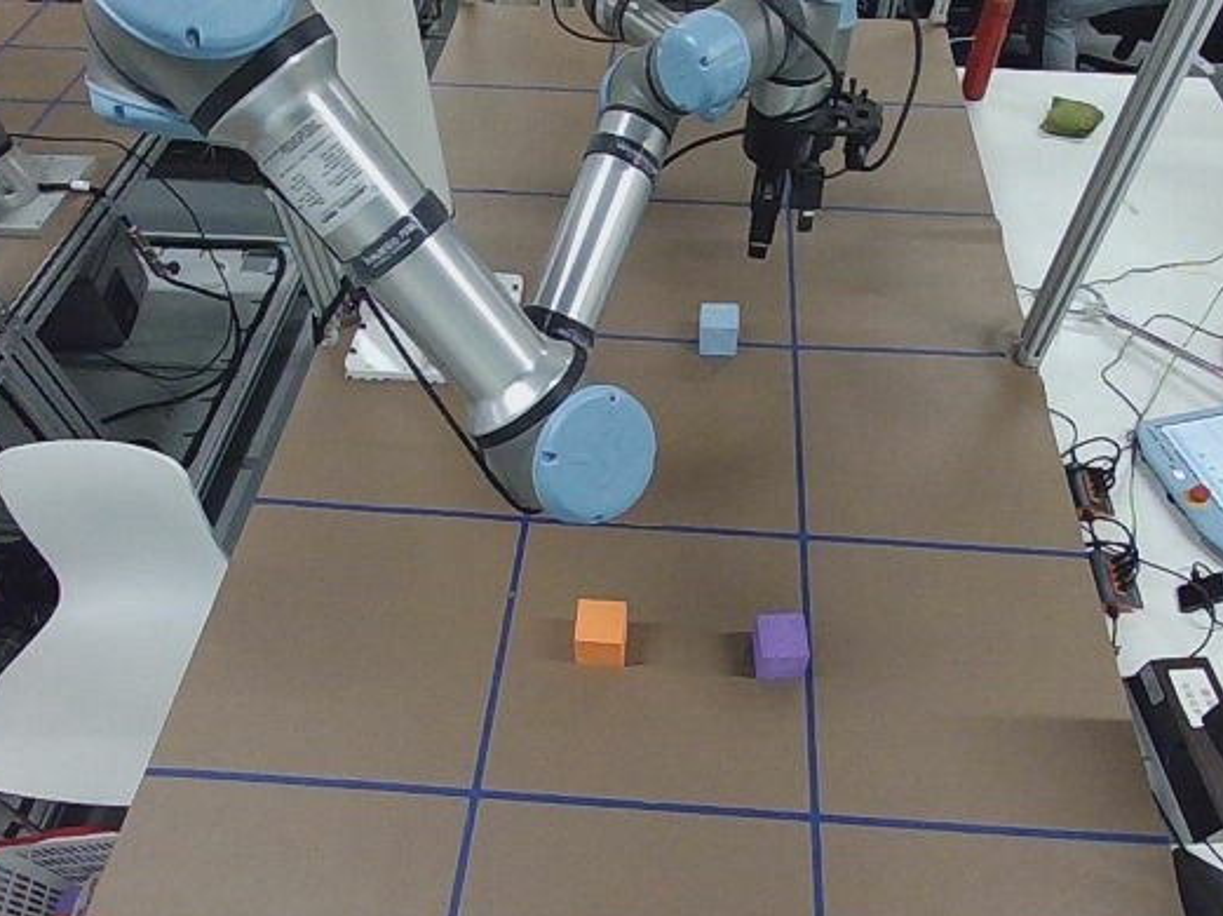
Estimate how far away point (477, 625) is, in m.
1.148
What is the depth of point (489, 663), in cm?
111.6
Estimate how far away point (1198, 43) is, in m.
1.012
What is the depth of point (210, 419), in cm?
232.1
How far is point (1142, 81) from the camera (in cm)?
107.3
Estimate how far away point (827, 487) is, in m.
1.283
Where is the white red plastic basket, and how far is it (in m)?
(26, 900), 1.662 m
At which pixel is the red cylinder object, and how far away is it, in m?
(991, 34), 2.008 m
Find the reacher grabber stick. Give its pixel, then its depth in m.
(1090, 301), 1.680 m
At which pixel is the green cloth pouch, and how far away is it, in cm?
(1066, 116), 201.8 cm
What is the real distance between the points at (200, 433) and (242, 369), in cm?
24.7
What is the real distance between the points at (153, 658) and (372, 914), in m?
0.887
